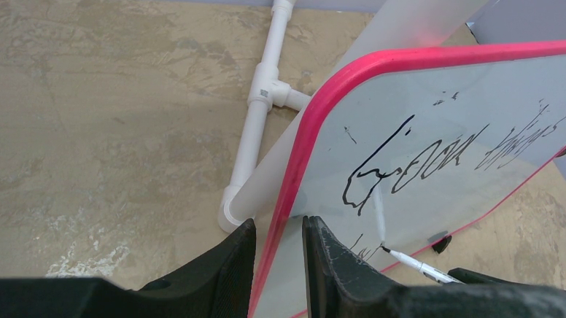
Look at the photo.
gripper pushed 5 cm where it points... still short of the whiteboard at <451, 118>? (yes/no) no
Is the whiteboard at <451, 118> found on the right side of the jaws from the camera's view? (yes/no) yes
